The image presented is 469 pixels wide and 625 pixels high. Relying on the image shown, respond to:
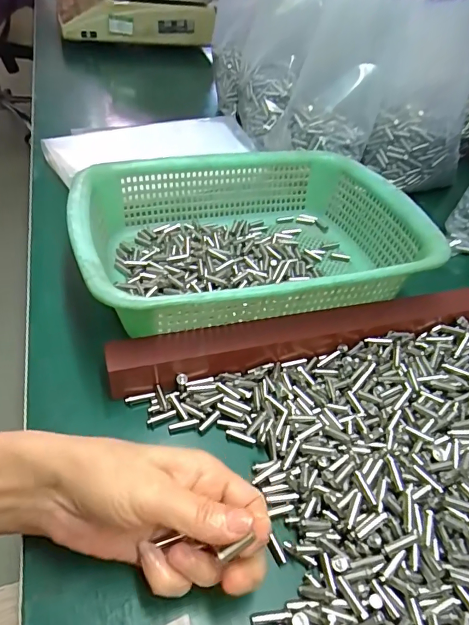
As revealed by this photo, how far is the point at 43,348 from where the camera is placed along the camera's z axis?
0.385 meters

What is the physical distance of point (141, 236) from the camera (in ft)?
1.462

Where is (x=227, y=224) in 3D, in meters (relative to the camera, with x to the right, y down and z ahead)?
(-0.008, -0.099, 0.486)

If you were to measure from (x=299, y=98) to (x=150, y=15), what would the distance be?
1.794ft

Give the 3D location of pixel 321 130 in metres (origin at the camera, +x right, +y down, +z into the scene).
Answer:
(0.106, -0.224, 0.530)

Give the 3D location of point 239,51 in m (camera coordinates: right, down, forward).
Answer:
(0.008, -0.415, 0.686)

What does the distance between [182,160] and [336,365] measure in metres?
0.262

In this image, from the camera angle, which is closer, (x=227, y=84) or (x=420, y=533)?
(x=420, y=533)

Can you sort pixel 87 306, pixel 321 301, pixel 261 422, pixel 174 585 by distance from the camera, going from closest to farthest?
1. pixel 174 585
2. pixel 261 422
3. pixel 321 301
4. pixel 87 306

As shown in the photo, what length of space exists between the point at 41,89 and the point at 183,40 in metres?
0.339

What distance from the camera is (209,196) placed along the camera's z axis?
1.548 feet

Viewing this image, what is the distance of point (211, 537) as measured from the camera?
0.651 ft

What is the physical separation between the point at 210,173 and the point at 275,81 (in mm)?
258

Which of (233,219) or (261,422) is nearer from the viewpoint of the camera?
(261,422)

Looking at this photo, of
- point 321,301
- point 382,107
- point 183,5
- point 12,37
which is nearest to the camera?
point 321,301

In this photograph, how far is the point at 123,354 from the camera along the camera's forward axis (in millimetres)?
297

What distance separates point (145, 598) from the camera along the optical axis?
9.20 inches

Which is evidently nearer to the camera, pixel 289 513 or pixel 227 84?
pixel 289 513

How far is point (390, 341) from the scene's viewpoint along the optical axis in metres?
0.353

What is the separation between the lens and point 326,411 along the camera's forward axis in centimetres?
31.4

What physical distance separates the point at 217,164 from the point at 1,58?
2.153 meters

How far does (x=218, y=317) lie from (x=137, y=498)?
15.1 cm

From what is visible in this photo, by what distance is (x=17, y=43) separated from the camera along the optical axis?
73.30 inches
